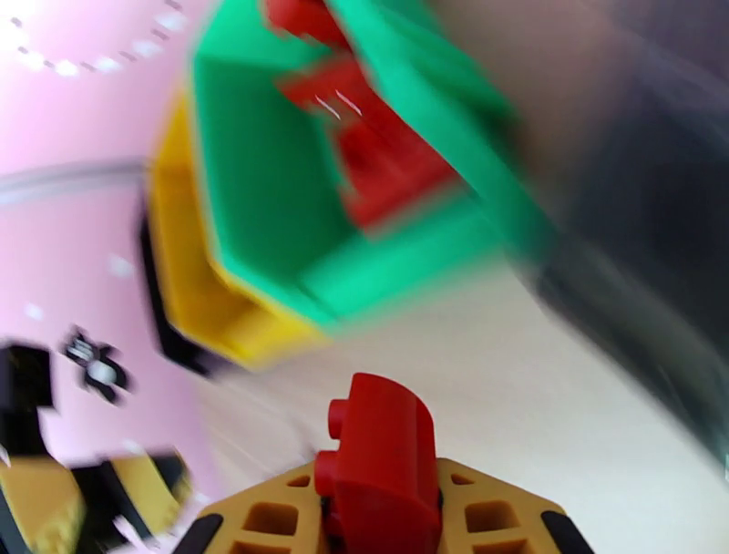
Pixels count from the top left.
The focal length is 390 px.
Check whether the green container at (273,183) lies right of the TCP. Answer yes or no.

no

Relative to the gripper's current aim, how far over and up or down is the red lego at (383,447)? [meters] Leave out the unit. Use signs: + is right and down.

[-0.001, -0.031]

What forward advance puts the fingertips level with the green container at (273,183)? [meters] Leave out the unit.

0.127

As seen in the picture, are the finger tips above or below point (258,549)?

above

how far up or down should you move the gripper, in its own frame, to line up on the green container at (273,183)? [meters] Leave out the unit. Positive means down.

-0.047

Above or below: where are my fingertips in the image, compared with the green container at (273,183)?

below

